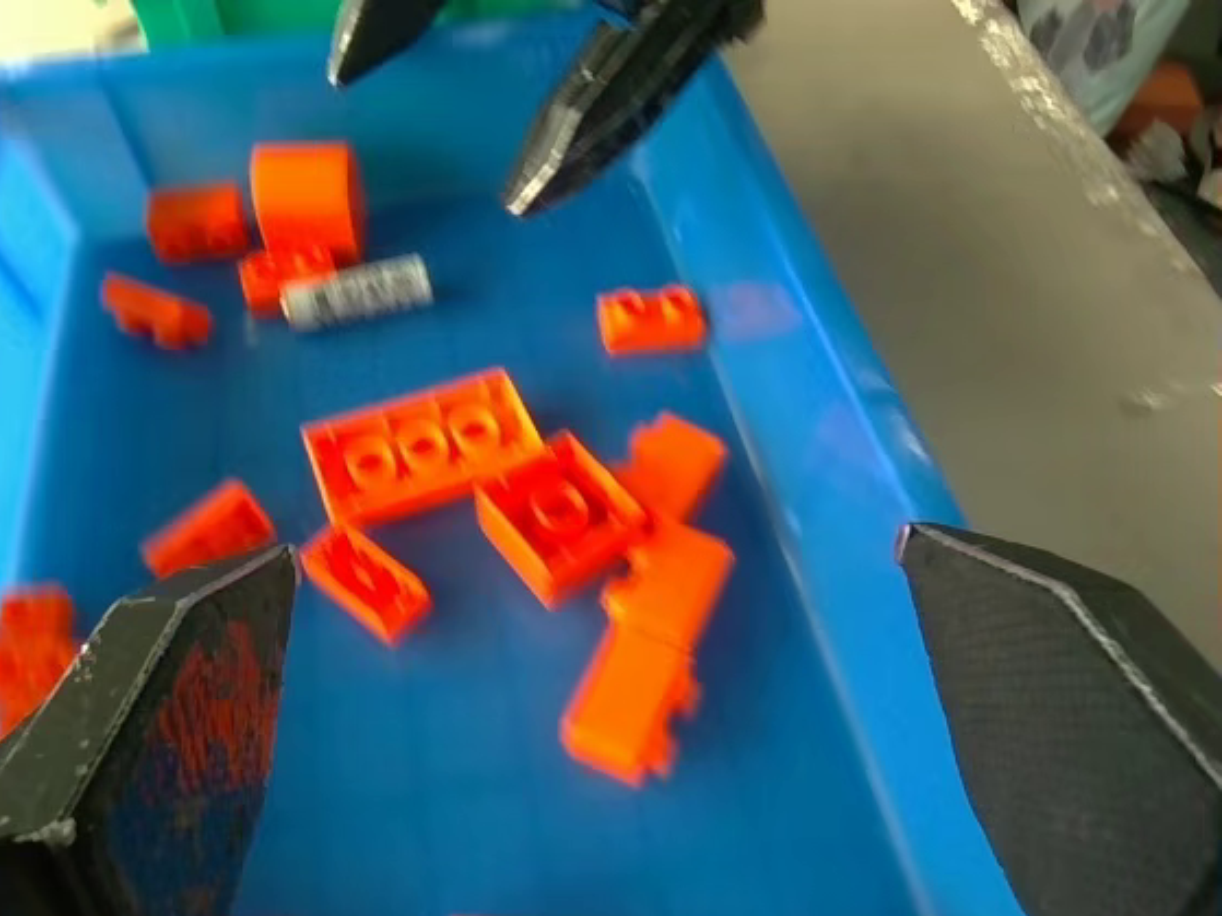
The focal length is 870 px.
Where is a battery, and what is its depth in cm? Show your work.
Pixel: (357, 291)
Endpoints: (282, 309), (429, 277)
Apparent size = √((429 - 282)² + (309 - 277)²) = 150 px
Real size ≈ 4.6 cm
Depth = focal length · real size / apparent size = 870 · 4.6 / 150 = 26.7 cm
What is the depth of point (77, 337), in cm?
27.1
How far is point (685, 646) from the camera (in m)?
0.199
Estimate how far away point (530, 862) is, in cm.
18.6
